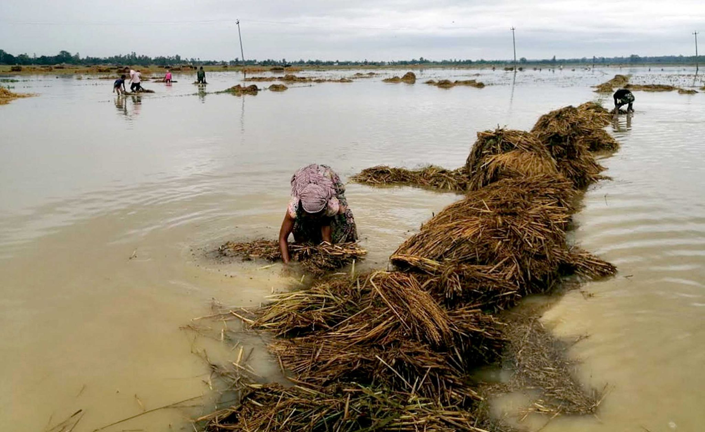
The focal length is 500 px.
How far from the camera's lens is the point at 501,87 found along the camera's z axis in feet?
113

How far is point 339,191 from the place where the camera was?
4.80 metres

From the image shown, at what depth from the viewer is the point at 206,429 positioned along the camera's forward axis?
275cm

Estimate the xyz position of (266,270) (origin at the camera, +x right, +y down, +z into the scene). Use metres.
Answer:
(-0.81, 0.52, 4.77)

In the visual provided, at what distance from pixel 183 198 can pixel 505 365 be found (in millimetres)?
5311

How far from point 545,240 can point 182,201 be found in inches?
191

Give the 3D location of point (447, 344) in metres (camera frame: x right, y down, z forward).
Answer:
(0.60, 0.82, 3.18)

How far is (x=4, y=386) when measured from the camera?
3.12 m

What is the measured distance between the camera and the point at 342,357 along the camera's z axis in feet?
10.1

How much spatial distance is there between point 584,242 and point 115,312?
4735 millimetres

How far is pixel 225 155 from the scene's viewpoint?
1018 cm

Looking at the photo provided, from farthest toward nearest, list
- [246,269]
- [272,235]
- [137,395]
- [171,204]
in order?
[171,204], [272,235], [246,269], [137,395]

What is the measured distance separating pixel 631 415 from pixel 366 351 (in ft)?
5.10

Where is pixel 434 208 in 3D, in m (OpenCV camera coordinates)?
(1.14, -0.10, 7.00)

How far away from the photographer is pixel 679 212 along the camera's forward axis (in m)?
6.38

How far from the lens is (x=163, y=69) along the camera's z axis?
2530 inches

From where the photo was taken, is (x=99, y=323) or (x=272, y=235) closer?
(x=99, y=323)

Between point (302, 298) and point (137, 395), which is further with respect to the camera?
point (302, 298)

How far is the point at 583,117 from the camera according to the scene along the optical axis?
1228cm

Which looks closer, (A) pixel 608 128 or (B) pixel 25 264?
(B) pixel 25 264

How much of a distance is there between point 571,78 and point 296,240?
53.7 m

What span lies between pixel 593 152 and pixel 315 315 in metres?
9.24

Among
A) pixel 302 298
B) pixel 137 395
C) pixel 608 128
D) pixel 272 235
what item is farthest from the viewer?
pixel 608 128
